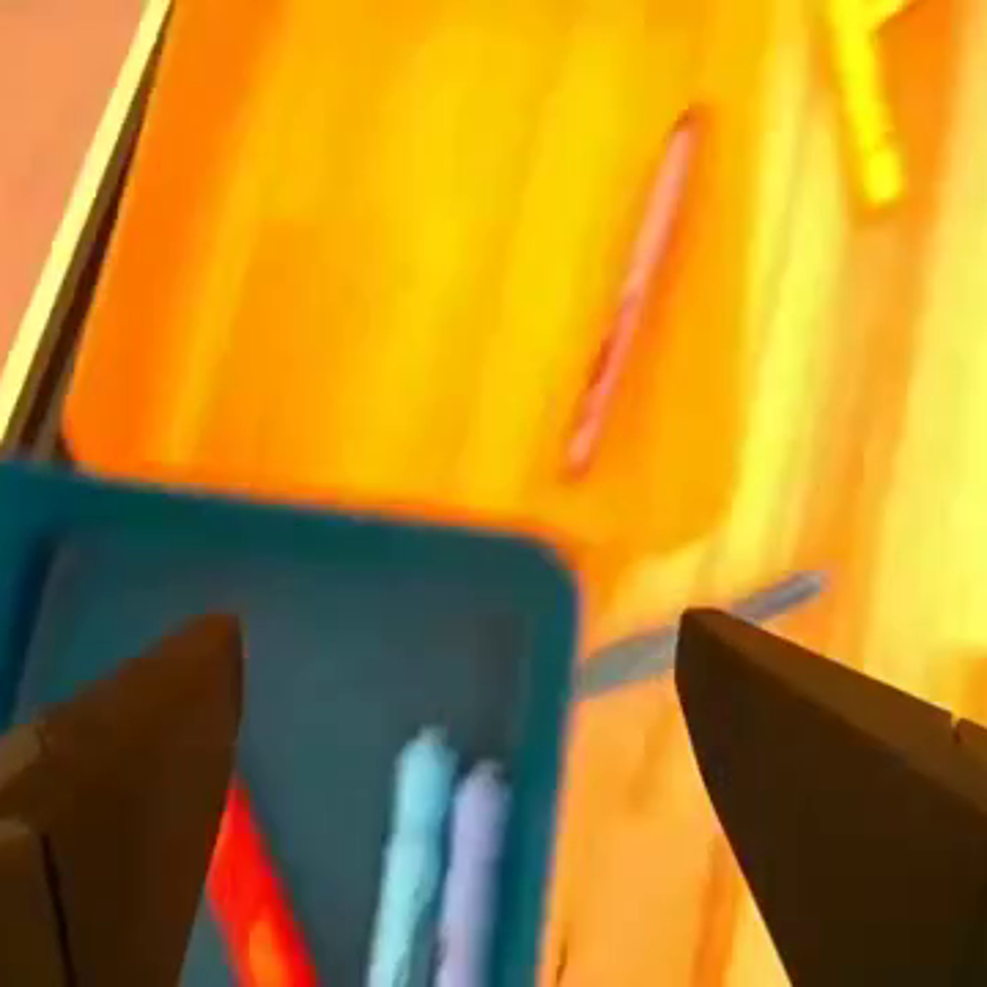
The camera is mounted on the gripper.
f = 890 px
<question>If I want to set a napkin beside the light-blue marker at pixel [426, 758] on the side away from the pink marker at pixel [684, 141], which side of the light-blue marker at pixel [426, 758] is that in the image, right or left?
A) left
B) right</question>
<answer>A</answer>
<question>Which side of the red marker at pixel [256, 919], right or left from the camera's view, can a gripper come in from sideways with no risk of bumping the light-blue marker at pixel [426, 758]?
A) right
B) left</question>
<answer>B</answer>
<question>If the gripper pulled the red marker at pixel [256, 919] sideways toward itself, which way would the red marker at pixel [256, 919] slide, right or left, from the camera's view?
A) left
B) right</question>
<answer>B</answer>
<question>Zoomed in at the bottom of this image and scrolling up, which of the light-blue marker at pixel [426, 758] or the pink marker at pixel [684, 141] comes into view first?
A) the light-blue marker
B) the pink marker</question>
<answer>A</answer>
